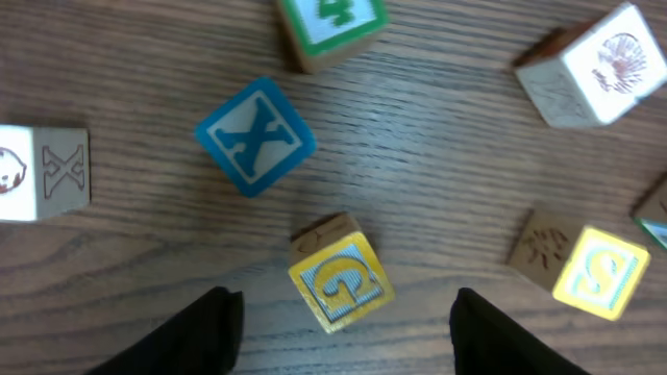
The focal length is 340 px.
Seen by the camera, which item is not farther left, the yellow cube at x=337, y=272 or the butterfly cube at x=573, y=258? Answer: the butterfly cube
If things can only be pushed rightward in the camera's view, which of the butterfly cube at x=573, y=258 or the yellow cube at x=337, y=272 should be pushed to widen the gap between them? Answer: the butterfly cube
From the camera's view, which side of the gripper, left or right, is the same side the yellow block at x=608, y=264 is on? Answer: right
